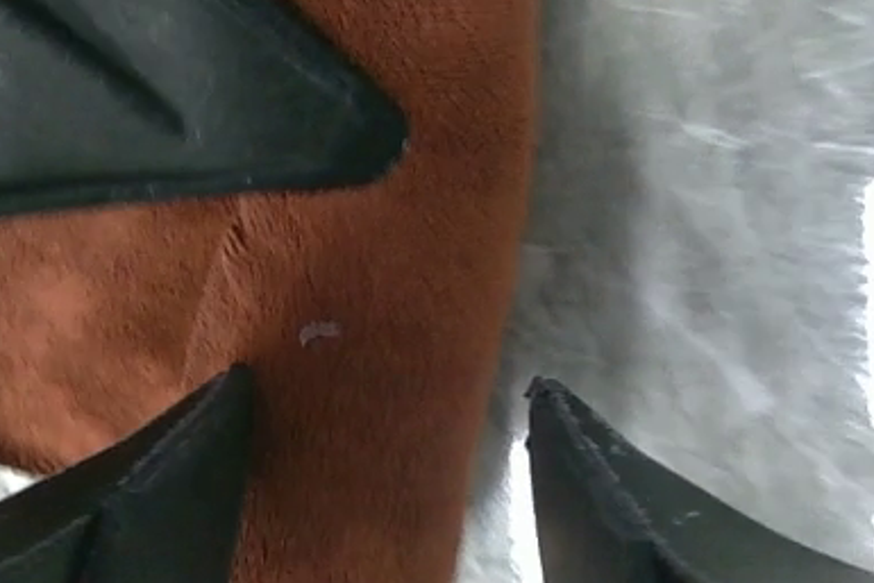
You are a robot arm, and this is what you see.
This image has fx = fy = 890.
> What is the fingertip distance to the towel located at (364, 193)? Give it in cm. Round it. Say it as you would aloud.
three centimetres
